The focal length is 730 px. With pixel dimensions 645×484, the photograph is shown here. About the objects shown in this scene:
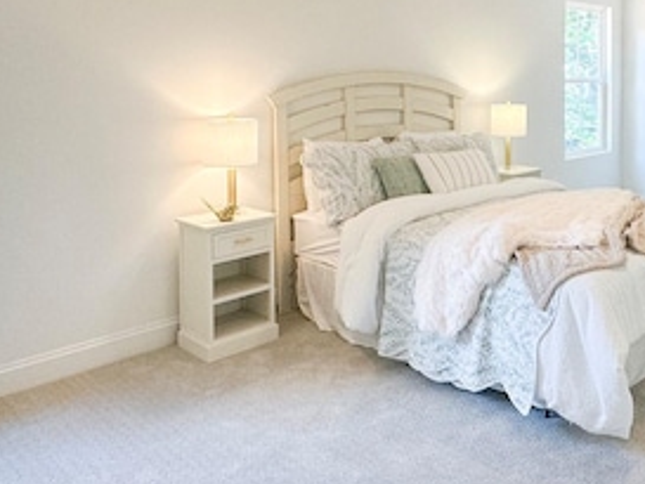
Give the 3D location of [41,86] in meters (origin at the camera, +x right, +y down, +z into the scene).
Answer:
(-1.27, -0.74, 3.68)

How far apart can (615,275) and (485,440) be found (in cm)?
86

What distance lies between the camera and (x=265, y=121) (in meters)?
4.49

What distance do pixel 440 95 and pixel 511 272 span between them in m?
2.62

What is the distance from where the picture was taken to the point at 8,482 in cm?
297

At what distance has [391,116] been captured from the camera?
507cm

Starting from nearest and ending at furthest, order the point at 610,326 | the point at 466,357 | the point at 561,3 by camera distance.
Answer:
the point at 610,326, the point at 466,357, the point at 561,3

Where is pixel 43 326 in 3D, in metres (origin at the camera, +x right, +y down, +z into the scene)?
(-1.27, 0.38, 3.87)

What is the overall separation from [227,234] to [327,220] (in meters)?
0.58

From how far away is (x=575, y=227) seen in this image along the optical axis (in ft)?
10.3

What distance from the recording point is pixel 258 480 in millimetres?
2798

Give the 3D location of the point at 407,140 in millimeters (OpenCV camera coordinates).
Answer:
(571, -670, 4725)

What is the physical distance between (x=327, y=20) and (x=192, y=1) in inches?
37.0

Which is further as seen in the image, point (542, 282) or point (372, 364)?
point (372, 364)

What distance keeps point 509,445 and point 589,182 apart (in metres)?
4.71

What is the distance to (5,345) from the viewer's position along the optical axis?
376 centimetres

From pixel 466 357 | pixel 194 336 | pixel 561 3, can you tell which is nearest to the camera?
pixel 466 357

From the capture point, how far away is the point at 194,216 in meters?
4.25

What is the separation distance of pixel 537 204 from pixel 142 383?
2.16 meters

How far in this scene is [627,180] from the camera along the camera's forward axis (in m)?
7.27

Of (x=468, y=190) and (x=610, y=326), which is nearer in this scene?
(x=610, y=326)

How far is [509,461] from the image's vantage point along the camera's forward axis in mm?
2740

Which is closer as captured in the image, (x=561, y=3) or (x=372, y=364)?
(x=372, y=364)
